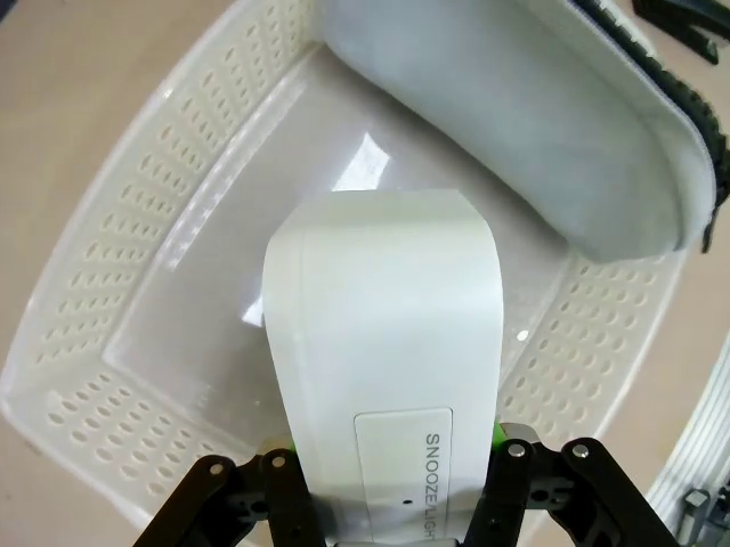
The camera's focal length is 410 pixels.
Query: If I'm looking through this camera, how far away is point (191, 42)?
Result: 18.2 centimeters
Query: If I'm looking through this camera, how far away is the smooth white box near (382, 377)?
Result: 7.9 centimeters
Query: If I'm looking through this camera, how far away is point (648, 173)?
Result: 13.7 centimeters
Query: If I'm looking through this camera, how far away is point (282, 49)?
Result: 16.1 centimeters
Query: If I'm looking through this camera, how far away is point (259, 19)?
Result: 12.7 centimeters
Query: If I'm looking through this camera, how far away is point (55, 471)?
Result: 17.4 centimeters
